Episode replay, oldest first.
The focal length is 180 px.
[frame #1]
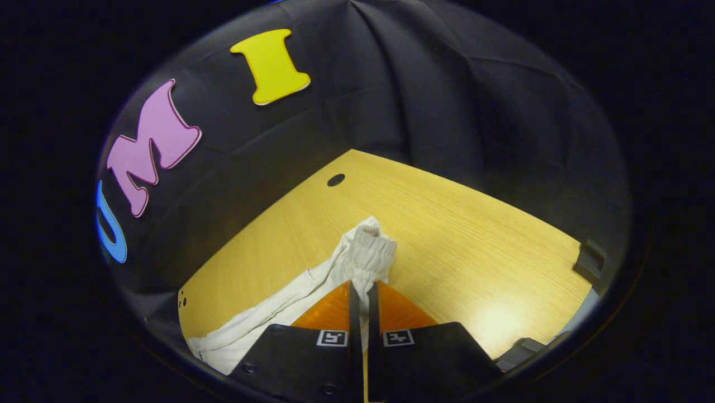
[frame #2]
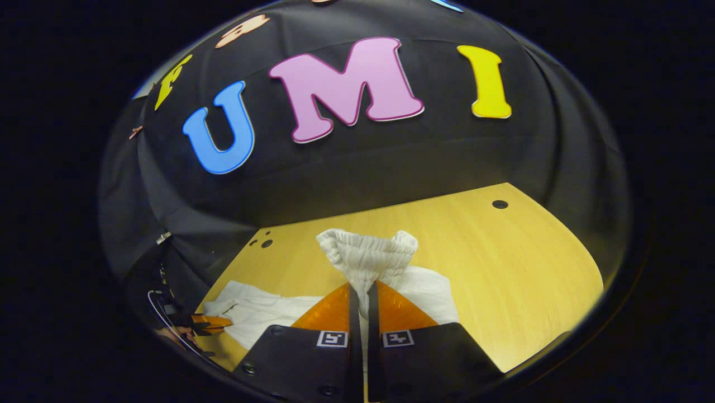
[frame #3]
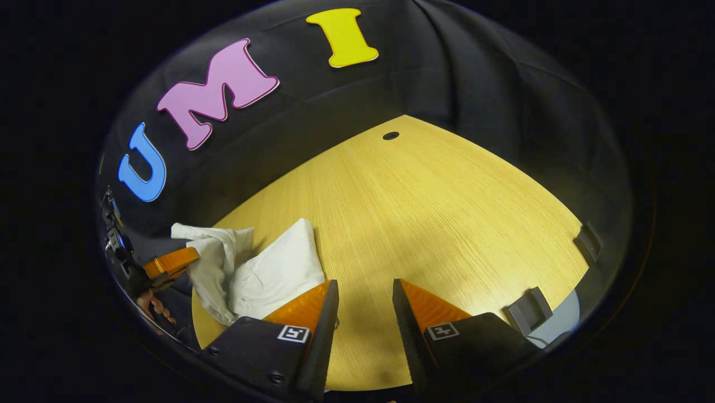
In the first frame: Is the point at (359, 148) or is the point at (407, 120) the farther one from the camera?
point at (359, 148)
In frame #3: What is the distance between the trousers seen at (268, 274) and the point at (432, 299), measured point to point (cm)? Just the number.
32.2
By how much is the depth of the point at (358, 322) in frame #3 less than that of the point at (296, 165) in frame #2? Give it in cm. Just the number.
31.9
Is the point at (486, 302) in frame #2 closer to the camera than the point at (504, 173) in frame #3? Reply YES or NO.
YES
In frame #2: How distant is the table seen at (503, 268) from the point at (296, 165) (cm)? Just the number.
63.8
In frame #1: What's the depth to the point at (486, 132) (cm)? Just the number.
39.1
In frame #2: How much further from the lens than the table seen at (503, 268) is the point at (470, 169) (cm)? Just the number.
27.0
